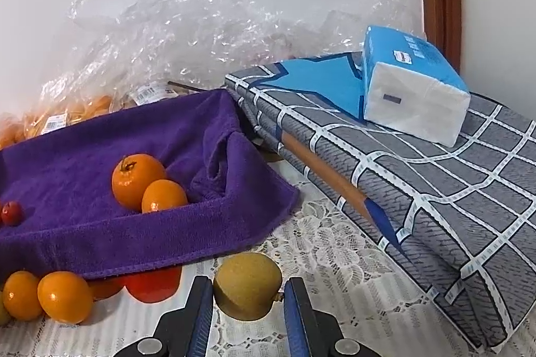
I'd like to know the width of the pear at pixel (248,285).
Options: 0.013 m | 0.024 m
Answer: 0.024 m
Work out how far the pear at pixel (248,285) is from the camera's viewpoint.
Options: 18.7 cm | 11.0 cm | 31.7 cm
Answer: 11.0 cm
